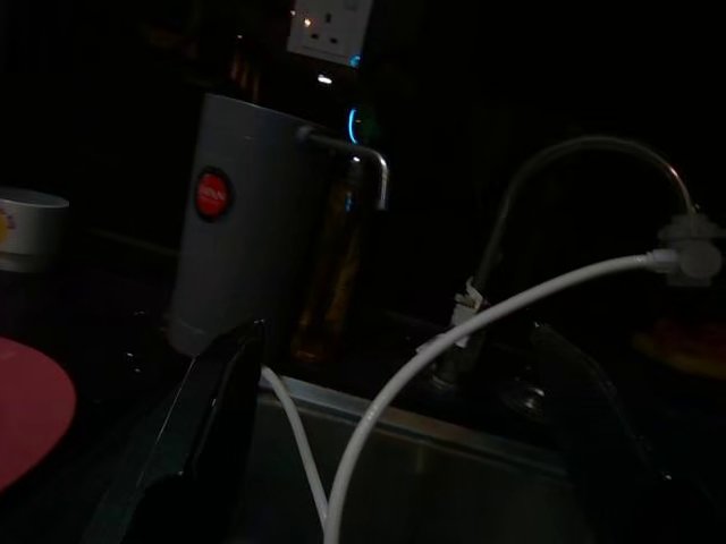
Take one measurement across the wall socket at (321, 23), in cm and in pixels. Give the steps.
True size ≈ 8.0 cm
Edge pixels: (292, 17), (364, 33)
Size in the image = √((364 − 292)² + (33 − 17)²) = 74 px
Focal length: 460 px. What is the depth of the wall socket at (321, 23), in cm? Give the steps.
Distance from the camera = focal length × true size ÷ size in the image = 460 × 8.0 ÷ 74 = 49.7 cm
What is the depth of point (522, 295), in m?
0.379
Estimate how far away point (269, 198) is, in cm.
39.7
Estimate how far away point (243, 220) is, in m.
0.398
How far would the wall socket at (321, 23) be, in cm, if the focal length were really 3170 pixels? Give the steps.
Distance from the camera = focal length × true size ÷ size in the image = 3170 × 8.0 ÷ 74 = 342.7 cm
